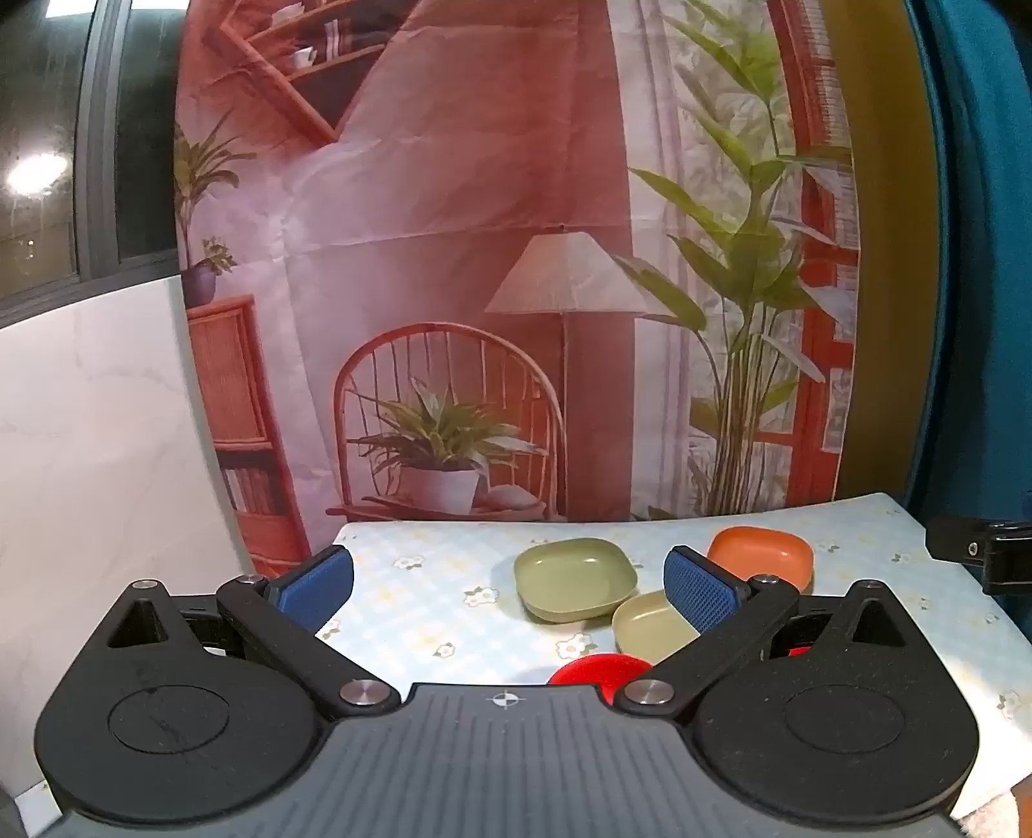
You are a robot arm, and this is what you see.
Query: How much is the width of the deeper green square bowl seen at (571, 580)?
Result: Close to 146 millimeters.
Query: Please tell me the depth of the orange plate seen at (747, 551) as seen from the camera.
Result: Its depth is about 588 millimeters.
